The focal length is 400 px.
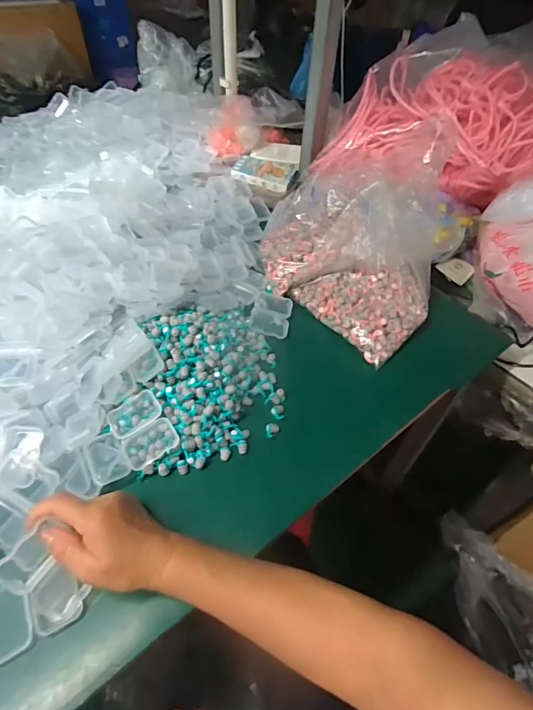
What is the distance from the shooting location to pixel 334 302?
0.593 metres

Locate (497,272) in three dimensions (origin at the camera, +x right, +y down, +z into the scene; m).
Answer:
(0.363, -0.131, 0.623)

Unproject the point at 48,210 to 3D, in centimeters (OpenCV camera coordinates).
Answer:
(-34.2, -22.9, 61.6)

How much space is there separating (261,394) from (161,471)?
0.488 ft

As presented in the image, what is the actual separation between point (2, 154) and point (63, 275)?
1.810 ft

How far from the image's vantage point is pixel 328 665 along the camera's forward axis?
12.33 inches

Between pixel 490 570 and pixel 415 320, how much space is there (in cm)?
60.0

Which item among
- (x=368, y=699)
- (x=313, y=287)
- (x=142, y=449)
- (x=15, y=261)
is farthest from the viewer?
(x=313, y=287)

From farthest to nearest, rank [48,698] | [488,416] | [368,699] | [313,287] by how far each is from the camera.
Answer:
1. [488,416]
2. [313,287]
3. [48,698]
4. [368,699]

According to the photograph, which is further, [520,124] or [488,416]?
[488,416]

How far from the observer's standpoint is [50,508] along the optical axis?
0.348m

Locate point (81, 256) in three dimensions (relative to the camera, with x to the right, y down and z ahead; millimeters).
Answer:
(-255, -138, 549)

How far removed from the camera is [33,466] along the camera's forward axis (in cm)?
38.9

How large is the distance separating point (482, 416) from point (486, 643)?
14.98 inches

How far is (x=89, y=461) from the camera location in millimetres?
429

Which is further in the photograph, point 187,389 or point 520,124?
point 520,124

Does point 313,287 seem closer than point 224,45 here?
Yes

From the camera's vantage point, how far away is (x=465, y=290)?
71.3cm

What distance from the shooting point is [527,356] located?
708 mm

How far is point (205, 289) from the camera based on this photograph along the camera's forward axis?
0.608 metres

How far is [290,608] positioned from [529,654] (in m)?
0.608

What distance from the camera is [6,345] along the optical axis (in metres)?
0.439

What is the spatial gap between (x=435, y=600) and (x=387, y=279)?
36.52 inches
